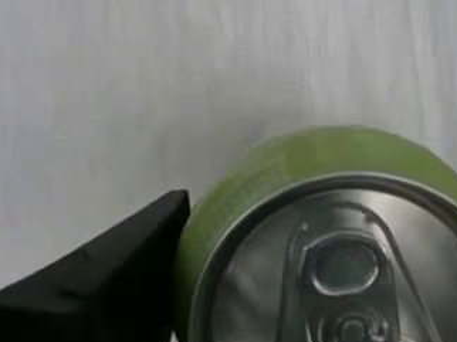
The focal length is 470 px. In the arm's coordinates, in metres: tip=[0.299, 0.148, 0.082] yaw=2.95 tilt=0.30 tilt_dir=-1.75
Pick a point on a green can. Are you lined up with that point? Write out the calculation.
Green can: pixel (339, 258)
Spot straight below the gripper: (339, 221)
Error right in the image ≈ -0.003 m
Error up in the image ≈ 0.000 m
Image right, in the arm's axes = (cos(yaw), sin(yaw)) = (cos(2.95), sin(2.95)) = (-0.982, 0.190)
Image up, in the arm's axes = (-sin(yaw), cos(yaw)) = (-0.190, -0.982)
Move = error right × image right + error up × image up = -0.003 × (-0.982, 0.190) + 0.000 × (-0.190, -0.982) = (0.003, -0.001) m
Goal = tip + move = (0.299, 0.148) + (0.003, -0.001) = (0.302, 0.147) m
Distance to move = √(0.003² + (-0.001)²) = 0.003 m
Lined up (within 0.02 m)? 0.003 < 0.02, so yes
